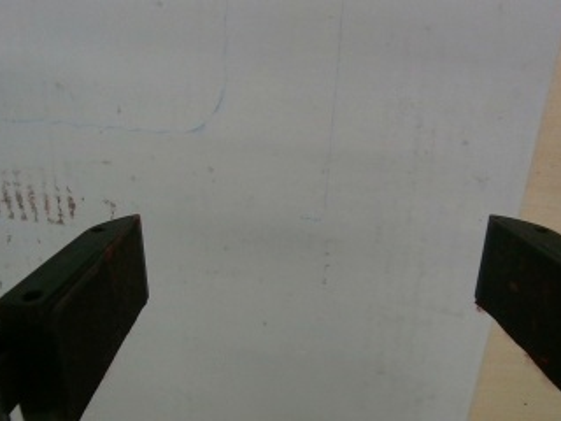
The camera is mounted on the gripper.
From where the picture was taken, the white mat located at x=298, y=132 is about 0.221 m away.
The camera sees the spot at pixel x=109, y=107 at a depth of 0.233 m.
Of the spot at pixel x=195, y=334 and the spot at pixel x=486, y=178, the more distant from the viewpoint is the spot at pixel x=195, y=334.
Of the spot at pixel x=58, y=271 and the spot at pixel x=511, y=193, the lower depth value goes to the spot at pixel x=58, y=271.
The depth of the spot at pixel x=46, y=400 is 0.064 m.
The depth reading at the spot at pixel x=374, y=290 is 0.239 m.
